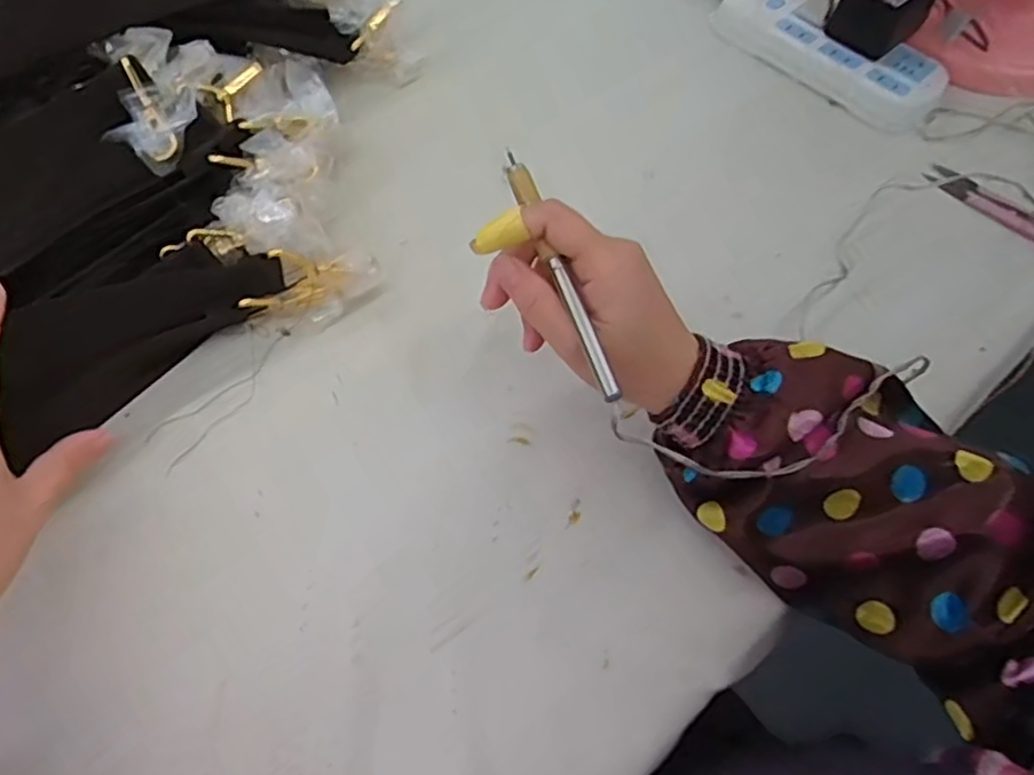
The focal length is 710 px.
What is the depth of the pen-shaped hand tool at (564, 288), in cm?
33.7
